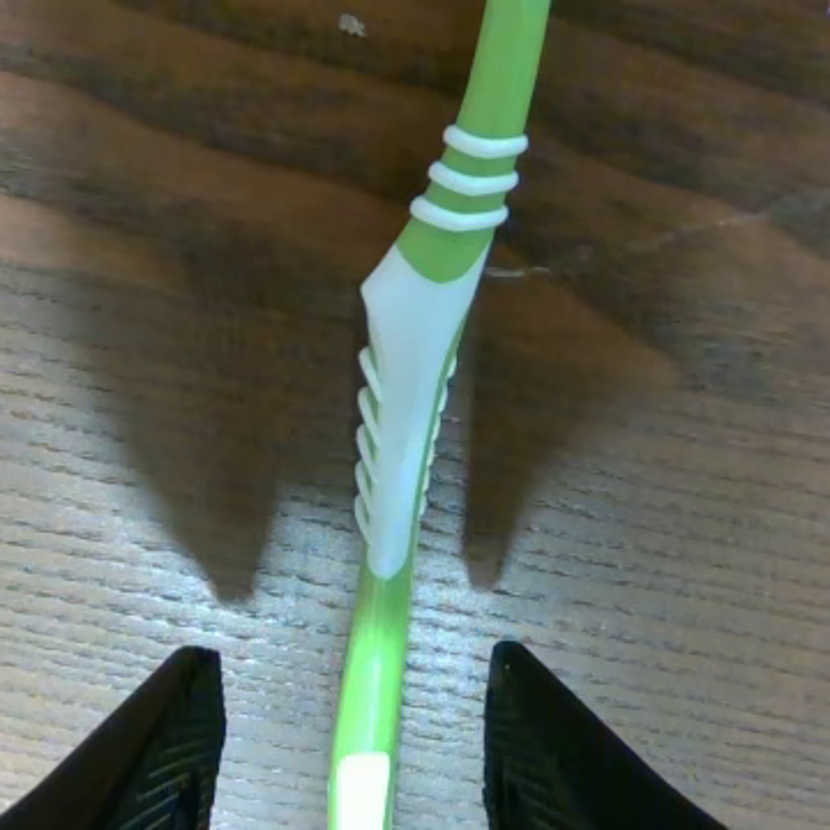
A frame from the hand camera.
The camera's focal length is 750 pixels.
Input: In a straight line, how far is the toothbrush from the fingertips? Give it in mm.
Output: 52
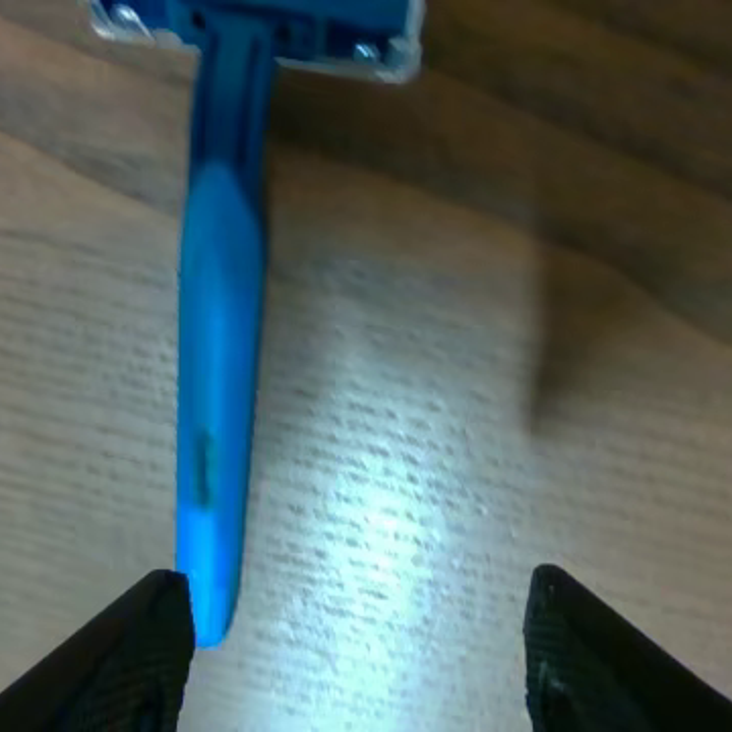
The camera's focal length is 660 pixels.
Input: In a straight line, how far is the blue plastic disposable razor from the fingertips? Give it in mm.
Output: 76
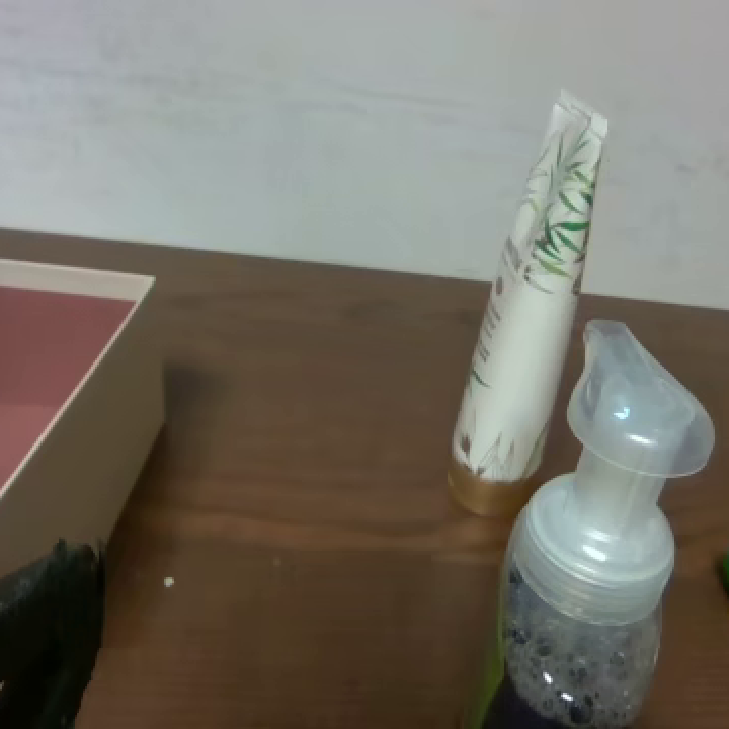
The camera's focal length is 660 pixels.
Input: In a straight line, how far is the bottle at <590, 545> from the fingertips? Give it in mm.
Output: 84
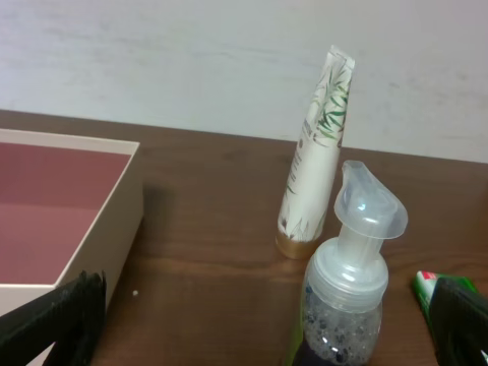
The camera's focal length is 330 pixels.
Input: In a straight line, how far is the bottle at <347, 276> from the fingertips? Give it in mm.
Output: 83
